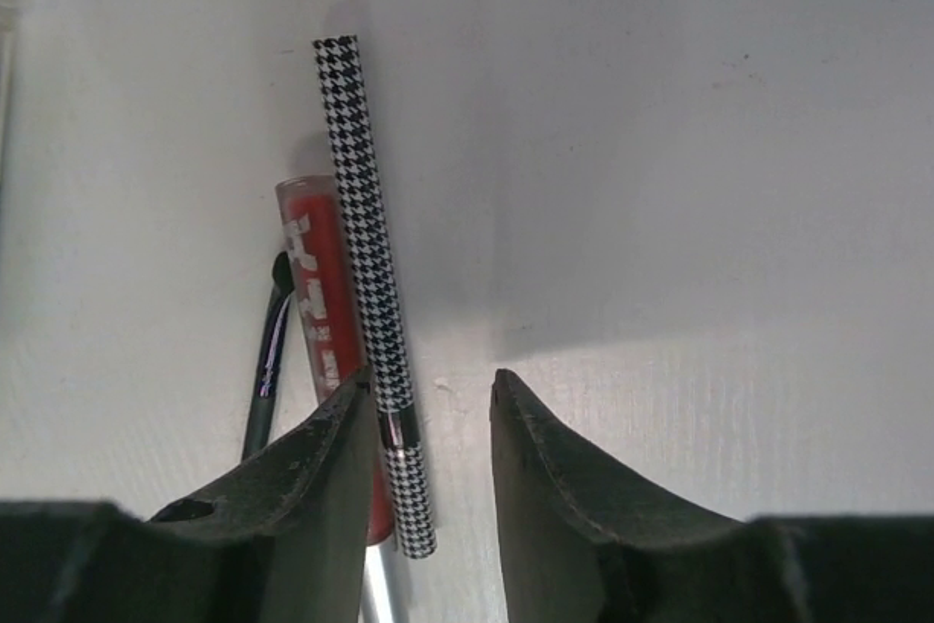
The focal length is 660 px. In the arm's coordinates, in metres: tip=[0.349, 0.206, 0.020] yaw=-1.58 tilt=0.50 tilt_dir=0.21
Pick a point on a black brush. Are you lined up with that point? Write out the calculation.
Black brush: pixel (284, 285)
Spot straight below the gripper: (438, 357)
Error right in the picture ≈ -0.036 m
Error up in the picture ≈ 0.018 m
Picture right, in the arm's axes = (cos(yaw), sin(yaw)) = (cos(-1.58), sin(-1.58)) = (-0.009, -1.000)
Picture up, in the arm's axes = (-sin(yaw), cos(yaw)) = (1.000, -0.009)
Move = error right × picture right + error up × picture up = -0.036 × (-0.009, -1.000) + 0.018 × (1.000, -0.009) = (0.018, 0.036) m
New position = tip + move = (0.349, 0.206) + (0.018, 0.036) = (0.367, 0.242) m
Distance to move = √(0.018² + 0.036²) = 0.040 m
Lined up (within 0.02 m)? 0.040 ≥ 0.02, so no
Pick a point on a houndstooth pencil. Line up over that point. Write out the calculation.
Houndstooth pencil: pixel (337, 49)
Spot straight below the gripper: (438, 357)
Error right in the picture ≈ -0.020 m
Error up in the picture ≈ 0.069 m
Picture right, in the arm's axes = (cos(yaw), sin(yaw)) = (cos(-1.58), sin(-1.58)) = (-0.009, -1.000)
Picture up, in the arm's axes = (-sin(yaw), cos(yaw)) = (1.000, -0.009)
Move = error right × picture right + error up × picture up = -0.020 × (-0.009, -1.000) + 0.069 × (1.000, -0.009) = (0.069, 0.019) m
New position = tip + move = (0.349, 0.206) + (0.069, 0.019) = (0.418, 0.225) m
Distance to move = √(0.069² + 0.019²) = 0.072 m
Lined up before moving (within 0.02 m)? 0.072 ≥ 0.02, so no
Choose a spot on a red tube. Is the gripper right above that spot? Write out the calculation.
Red tube: pixel (307, 194)
Spot straight below the gripper: (438, 357)
Error right in the picture ≈ -0.026 m
Error up in the picture ≈ 0.041 m
Picture right, in the arm's axes = (cos(yaw), sin(yaw)) = (cos(-1.58), sin(-1.58)) = (-0.009, -1.000)
Picture up, in the arm's axes = (-sin(yaw), cos(yaw)) = (1.000, -0.009)
Move = error right × picture right + error up × picture up = -0.026 × (-0.009, -1.000) + 0.041 × (1.000, -0.009) = (0.041, 0.026) m
New position = tip + move = (0.349, 0.206) + (0.041, 0.026) = (0.390, 0.232) m
Distance to move = √(0.041² + 0.026²) = 0.049 m
Lined up (within 0.02 m)? 0.049 ≥ 0.02, so no
